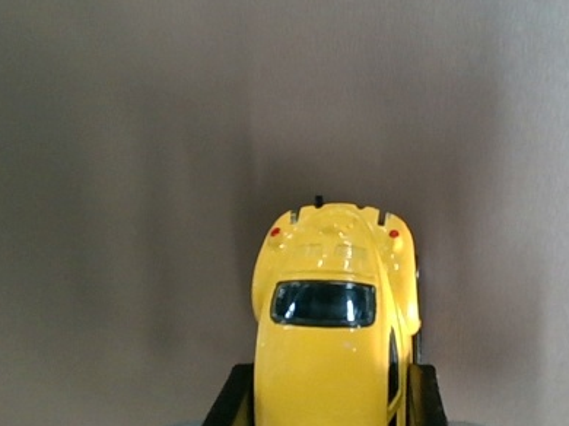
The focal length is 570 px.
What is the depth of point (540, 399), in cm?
16.4
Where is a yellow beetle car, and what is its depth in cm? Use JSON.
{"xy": [336, 295], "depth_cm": 13.4}
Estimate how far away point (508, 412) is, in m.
0.17
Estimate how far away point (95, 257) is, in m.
0.17
